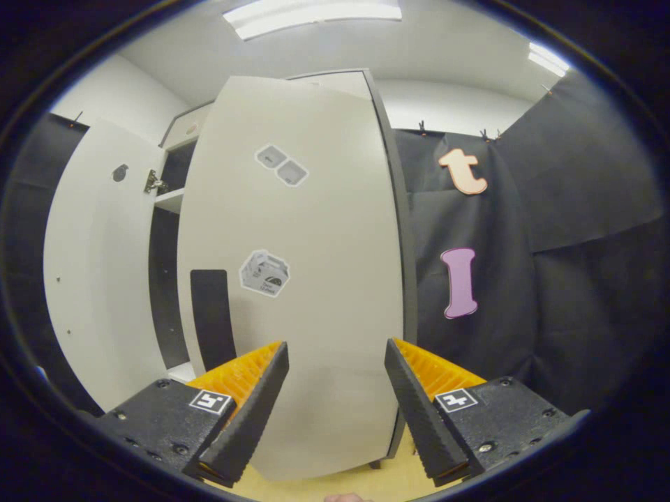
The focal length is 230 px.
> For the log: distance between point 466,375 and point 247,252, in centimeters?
24.1 centimeters
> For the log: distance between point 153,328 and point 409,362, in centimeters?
49.6 centimeters
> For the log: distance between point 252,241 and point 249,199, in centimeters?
6.0 centimeters
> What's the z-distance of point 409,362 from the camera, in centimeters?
11.0 centimeters
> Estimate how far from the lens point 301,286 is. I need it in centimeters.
24.3 centimeters
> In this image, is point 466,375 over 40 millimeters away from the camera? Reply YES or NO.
YES
